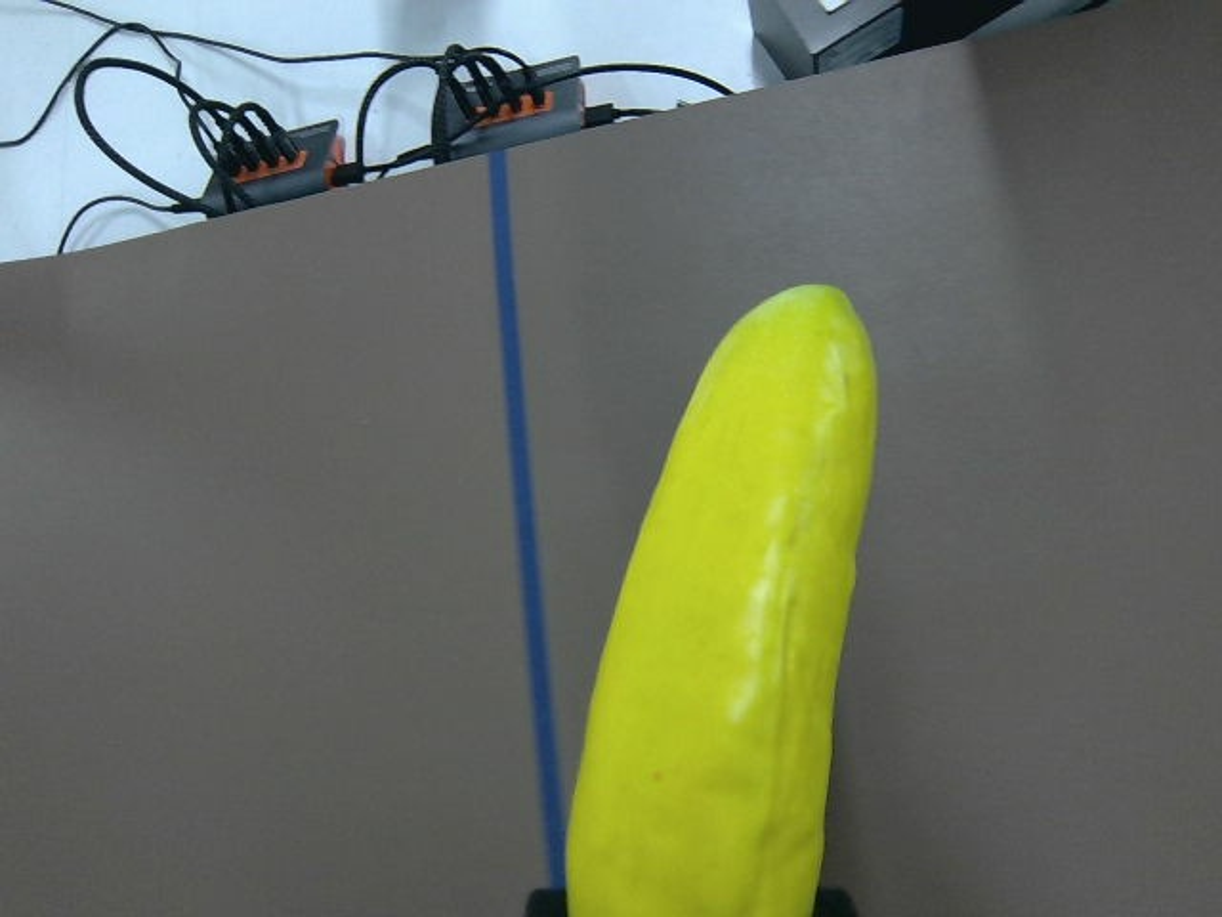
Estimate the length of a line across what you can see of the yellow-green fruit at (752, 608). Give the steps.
Real span ≈ 3.9 cm
Edge pixels: (621, 591), (844, 620)
Apparent span = √((844 − 621)² + (620 − 591)²) = 225 px
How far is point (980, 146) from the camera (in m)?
0.396
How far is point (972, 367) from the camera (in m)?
0.380
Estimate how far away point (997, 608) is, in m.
0.361
